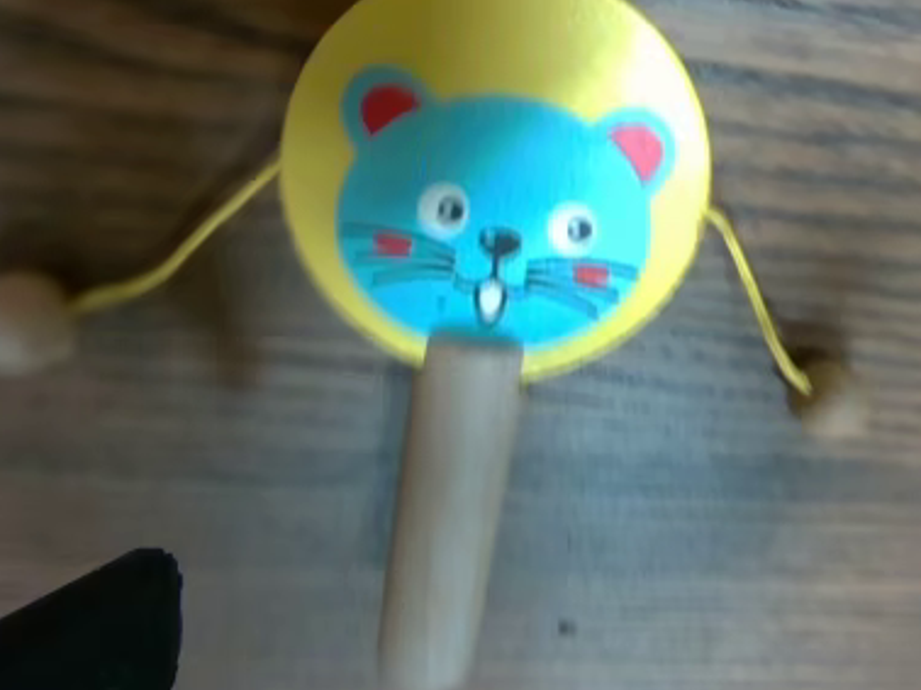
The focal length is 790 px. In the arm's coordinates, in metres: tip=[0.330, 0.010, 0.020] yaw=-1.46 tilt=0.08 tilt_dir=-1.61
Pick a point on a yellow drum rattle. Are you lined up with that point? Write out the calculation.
Yellow drum rattle: at (495, 162)
Going straight down, the gripper lands at: (549, 443)
Error right in the image ≈ -0.006 m
Error up in the image ≈ 0.047 m
Image right, in the arm's axes = (cos(yaw), sin(yaw)) = (cos(-1.46), sin(-1.46)) = (0.111, -0.994)
Image up, in the arm's axes = (-sin(yaw), cos(yaw)) = (0.994, 0.111)
Move = error right × image right + error up × image up = -0.006 × (0.111, -0.994) + 0.047 × (0.994, 0.111) = (0.046, 0.011) m
Target = tip + move = (0.330, 0.010) + (0.046, 0.011) = (0.376, 0.021) m
Length of the move = √(0.046² + 0.011²) = 0.047 m
Lined up (within 0.02 m)? 0.047 ≥ 0.02, so no
